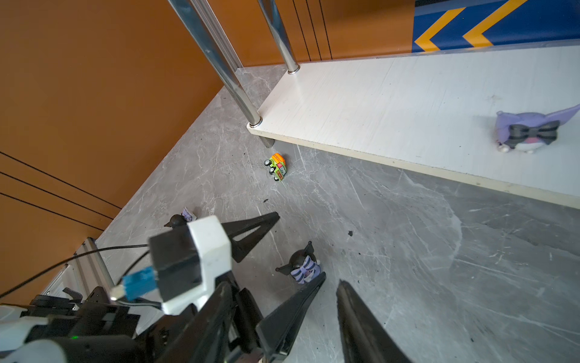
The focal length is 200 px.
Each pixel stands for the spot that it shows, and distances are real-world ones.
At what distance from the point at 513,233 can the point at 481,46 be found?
1.211 ft

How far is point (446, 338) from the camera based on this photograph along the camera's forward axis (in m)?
0.20

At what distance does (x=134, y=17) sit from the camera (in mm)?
552

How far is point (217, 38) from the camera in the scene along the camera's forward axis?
0.73m

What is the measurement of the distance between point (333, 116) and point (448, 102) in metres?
0.15

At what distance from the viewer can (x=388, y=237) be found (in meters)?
0.27

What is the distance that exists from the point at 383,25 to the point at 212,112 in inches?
20.89

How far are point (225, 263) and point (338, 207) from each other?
0.725 ft

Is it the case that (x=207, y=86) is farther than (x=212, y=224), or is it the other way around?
(x=207, y=86)

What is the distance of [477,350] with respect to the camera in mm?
193

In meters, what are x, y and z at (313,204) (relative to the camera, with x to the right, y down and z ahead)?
(0.051, 0.046, 0.346)

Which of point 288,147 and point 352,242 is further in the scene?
point 288,147

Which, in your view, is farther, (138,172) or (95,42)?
(138,172)

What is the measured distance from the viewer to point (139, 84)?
0.59 meters

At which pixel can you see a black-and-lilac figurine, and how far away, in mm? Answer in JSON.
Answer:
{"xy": [301, 268], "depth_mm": 244}

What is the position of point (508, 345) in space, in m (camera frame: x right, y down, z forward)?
(0.207, 0.146, 0.187)

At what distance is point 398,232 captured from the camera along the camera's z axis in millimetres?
272

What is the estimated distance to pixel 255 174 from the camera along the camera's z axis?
44.1 cm
